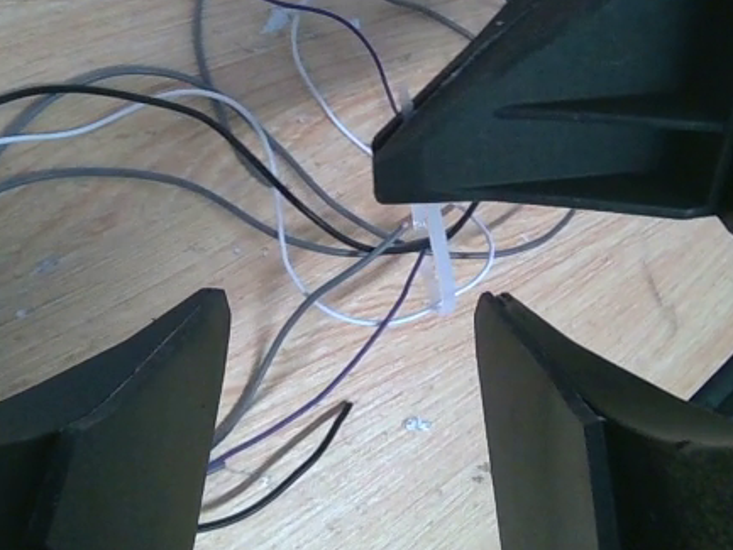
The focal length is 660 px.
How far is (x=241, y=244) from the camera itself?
24.0 cm

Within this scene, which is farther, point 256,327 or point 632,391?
point 256,327

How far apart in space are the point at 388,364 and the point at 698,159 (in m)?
0.144

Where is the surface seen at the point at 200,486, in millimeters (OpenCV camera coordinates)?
(-31, 39, 124)

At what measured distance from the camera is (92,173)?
216 mm

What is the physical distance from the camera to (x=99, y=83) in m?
0.221

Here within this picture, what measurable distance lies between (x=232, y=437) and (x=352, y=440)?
4.7 centimetres

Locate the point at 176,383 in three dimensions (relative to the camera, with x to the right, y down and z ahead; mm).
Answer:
(-30, 17, 106)

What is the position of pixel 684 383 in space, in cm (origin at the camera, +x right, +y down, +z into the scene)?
(16.3, 5.5, 34.7)

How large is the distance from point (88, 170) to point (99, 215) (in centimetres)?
1.6

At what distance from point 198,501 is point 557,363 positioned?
0.229ft

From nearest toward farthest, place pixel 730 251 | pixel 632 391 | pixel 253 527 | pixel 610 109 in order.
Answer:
pixel 632 391 → pixel 610 109 → pixel 253 527 → pixel 730 251

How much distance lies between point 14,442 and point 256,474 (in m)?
0.181

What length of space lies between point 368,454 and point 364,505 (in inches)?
0.72

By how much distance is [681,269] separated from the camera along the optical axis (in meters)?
0.355

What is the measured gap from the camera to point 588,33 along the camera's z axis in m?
0.141

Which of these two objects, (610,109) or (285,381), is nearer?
(610,109)

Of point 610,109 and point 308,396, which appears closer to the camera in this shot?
point 610,109

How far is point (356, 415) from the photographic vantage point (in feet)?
0.839

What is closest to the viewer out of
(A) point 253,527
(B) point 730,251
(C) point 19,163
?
(C) point 19,163

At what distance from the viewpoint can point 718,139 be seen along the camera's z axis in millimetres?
145

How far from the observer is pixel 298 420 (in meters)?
0.244

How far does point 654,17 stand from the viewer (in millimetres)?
138
